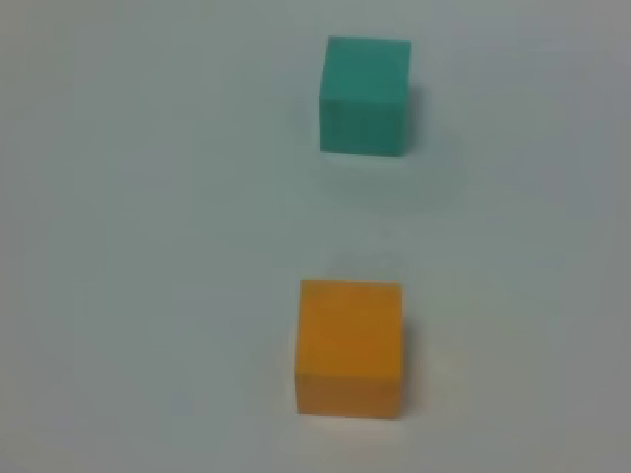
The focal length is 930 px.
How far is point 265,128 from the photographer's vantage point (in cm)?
46.9

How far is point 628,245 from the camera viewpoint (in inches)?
16.78

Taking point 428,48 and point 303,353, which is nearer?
point 303,353

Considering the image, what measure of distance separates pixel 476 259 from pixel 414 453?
0.315 feet

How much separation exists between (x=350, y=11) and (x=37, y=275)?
8.92 inches

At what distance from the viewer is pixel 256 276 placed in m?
0.418

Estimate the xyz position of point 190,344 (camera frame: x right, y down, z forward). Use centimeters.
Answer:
(-5.3, 4.6, 39.8)

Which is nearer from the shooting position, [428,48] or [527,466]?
[527,466]

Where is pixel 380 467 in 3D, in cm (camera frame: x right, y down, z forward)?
(2.5, 8.8, 36.7)

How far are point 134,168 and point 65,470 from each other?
0.498ft

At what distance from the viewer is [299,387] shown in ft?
1.183

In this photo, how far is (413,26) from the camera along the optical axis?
511mm

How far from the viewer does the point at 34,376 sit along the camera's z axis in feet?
1.273

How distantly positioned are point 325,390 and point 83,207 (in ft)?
0.510

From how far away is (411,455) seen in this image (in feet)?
1.213

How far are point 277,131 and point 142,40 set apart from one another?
0.330 ft

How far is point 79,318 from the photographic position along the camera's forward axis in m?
0.405

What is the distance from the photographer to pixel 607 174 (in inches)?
17.70

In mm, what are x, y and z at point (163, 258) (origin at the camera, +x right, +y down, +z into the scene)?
(-69, 10, 423)

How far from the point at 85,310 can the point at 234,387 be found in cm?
7.6
